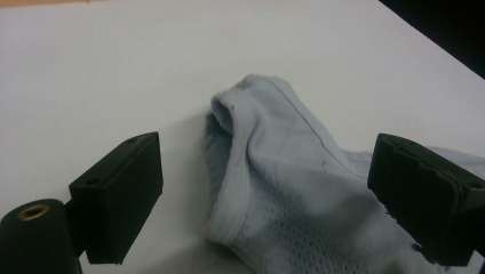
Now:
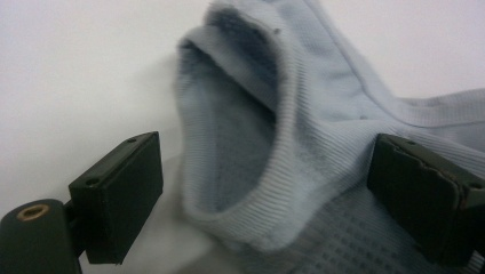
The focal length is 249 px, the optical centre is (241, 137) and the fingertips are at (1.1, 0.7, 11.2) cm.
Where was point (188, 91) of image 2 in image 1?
[211, 147]
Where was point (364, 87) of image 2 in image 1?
[322, 141]
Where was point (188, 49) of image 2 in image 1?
[211, 118]
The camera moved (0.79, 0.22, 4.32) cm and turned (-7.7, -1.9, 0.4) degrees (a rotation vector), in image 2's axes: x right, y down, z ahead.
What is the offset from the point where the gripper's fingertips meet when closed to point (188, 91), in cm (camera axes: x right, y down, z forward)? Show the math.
In image 1: (211, 147)
Lens distortion: small
Corrected for the turn = (211, 147) rotated by (7.7, 1.9, -0.4) degrees = (219, 114)
Shift in x = 219 - 188 = 31 px
Pixels from centre = 219 - 241 = -22 px
Depth = (focal length * move right - pixels from centre * move ahead) / shift = (249 * 0.79 - (-22) * 4.32) / 31 = (196.71 - (-95.04)) / 31 = 291.75 / 31 = 9.4 cm
Right of the camera = (x - centre x) * depth / focal length = (188 - 241) * 9.4 / 249 = -2.0 cm
Down from the camera = (y - centre y) * depth / focal length = (91 - 137) * 9.4 / 249 = -1.7 cm
From the fingertips = (right, down, depth) - fingertips = (-2.0, -1.7, 9.4) - (1.1, 0.7, 11.2) = (-3.1, -2.4, -1.8) cm
Between the fingers? no
